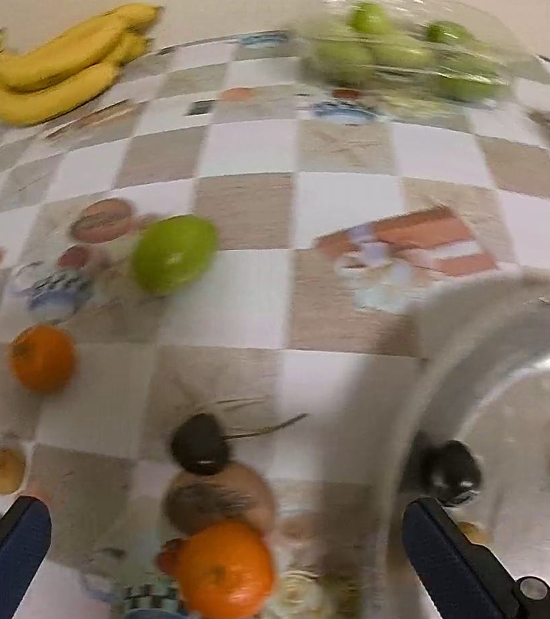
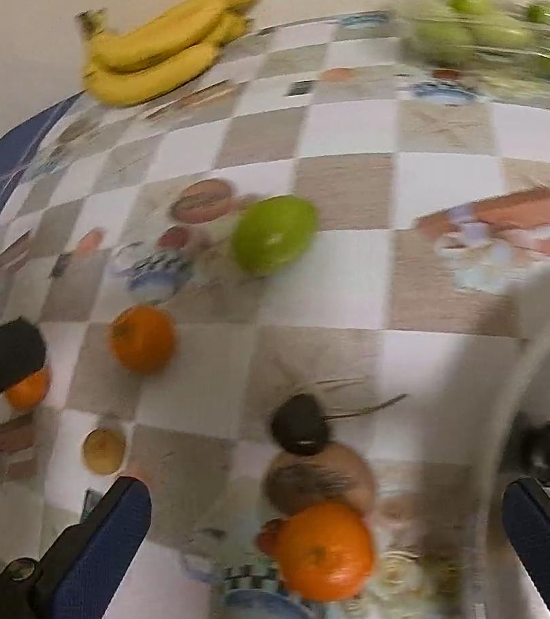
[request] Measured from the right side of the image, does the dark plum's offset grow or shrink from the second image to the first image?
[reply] grow
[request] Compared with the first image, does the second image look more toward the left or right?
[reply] left
